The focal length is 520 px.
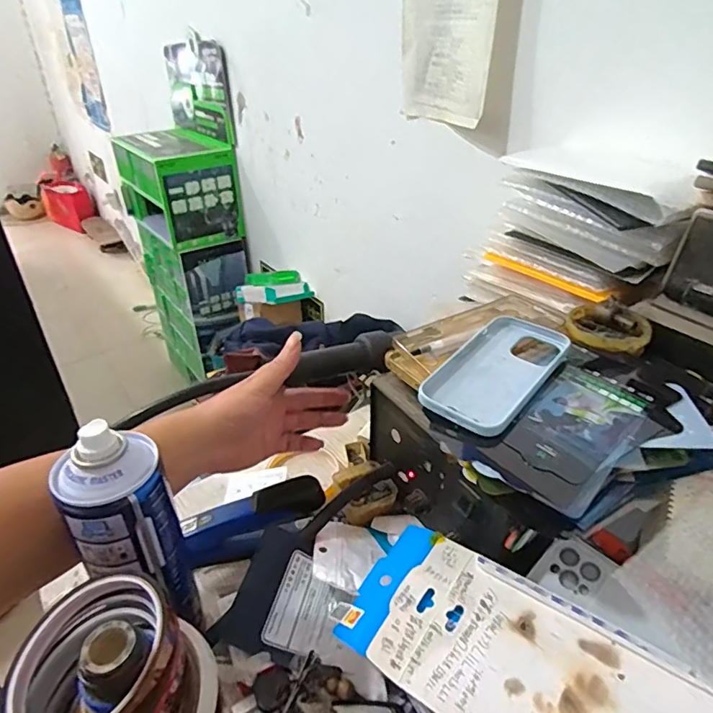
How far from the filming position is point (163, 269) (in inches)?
69.63

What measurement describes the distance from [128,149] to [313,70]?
81.4cm

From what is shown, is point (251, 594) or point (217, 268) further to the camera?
point (217, 268)

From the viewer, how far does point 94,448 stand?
31.4 centimetres

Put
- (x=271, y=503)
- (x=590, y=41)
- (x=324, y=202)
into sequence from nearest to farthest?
1. (x=271, y=503)
2. (x=590, y=41)
3. (x=324, y=202)

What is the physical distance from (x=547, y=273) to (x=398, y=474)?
1.012 feet

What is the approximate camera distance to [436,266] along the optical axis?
1.000 metres

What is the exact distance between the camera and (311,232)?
51.55 inches

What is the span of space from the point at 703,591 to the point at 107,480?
0.396 meters

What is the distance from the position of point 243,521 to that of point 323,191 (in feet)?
2.988

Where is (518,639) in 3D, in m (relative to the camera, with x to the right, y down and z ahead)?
(0.113, 0.197, 0.362)

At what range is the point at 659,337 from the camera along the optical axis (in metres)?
0.514

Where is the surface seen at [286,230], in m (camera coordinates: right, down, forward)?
(-0.190, -0.341, 1.411)

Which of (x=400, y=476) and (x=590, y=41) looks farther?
(x=590, y=41)

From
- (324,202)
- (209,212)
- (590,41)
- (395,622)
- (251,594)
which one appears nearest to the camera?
(395,622)

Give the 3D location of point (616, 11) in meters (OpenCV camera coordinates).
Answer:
(0.289, -0.385, 0.580)

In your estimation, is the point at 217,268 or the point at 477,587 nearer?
the point at 477,587

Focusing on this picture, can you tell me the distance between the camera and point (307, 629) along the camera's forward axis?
16.72 inches

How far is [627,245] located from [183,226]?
1328mm

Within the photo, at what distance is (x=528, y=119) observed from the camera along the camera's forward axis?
2.287ft

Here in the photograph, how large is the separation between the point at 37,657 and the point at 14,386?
139.9 cm

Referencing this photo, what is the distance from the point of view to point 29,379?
4.790ft

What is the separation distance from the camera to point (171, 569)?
36.9cm
